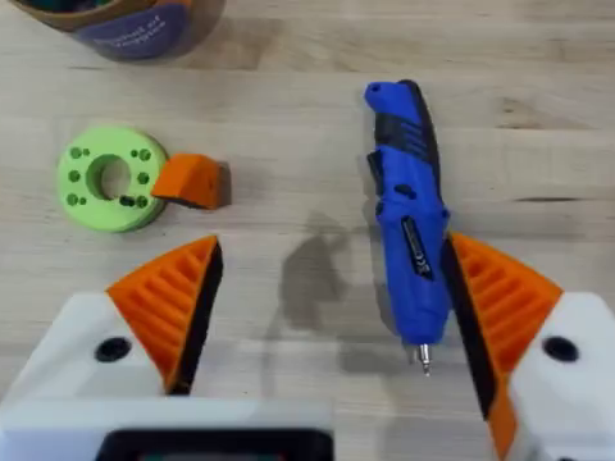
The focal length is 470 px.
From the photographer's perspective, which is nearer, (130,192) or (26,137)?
(130,192)

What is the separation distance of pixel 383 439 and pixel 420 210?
0.188 metres

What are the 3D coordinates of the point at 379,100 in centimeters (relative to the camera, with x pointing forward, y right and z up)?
(35.9, 5.6, 10.1)

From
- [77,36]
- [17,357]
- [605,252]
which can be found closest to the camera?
[77,36]

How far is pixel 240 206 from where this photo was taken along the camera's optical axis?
0.397 metres

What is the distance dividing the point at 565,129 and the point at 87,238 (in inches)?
16.16

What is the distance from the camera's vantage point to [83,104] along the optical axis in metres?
0.413

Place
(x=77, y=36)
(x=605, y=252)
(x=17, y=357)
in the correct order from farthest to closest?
(x=17, y=357) → (x=605, y=252) → (x=77, y=36)

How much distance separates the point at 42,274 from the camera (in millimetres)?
408

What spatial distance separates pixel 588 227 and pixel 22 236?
1.554 feet

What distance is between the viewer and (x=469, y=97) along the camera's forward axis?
1.264 ft

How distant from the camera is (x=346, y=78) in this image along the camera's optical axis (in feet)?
1.295

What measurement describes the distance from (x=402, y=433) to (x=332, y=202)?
0.640 ft

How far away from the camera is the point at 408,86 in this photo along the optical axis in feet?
1.165

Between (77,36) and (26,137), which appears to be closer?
(77,36)

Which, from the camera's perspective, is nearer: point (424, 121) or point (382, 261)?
point (424, 121)

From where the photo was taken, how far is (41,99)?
1.366 ft

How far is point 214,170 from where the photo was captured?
37.6 centimetres

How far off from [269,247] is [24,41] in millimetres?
285

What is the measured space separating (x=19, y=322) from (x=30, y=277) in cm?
3.9

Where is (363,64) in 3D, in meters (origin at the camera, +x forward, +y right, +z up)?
(0.394, 0.047, 0.141)

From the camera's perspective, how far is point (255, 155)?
0.398 m

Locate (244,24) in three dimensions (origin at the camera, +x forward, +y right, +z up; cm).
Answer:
(40.5, -5.5, 17.8)
